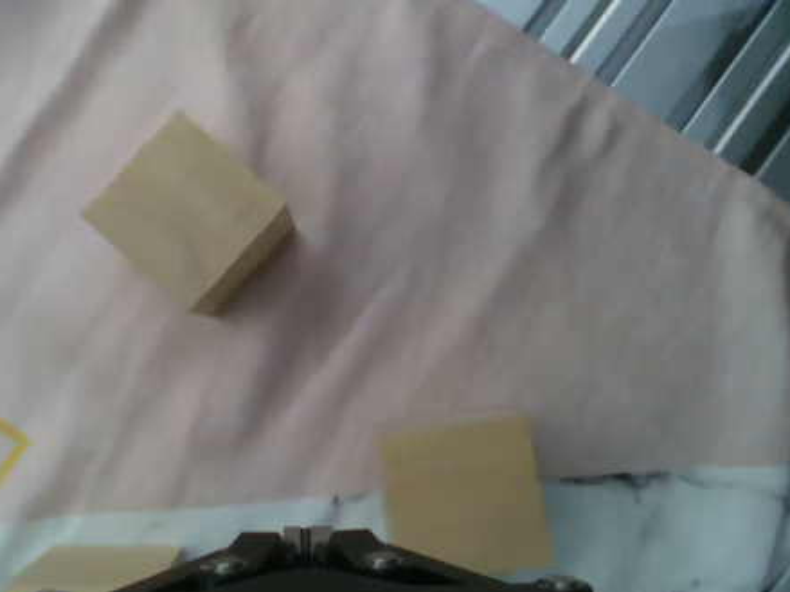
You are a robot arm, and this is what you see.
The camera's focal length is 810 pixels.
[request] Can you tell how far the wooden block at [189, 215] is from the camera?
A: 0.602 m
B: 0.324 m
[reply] B
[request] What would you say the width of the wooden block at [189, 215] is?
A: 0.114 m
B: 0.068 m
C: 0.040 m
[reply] B
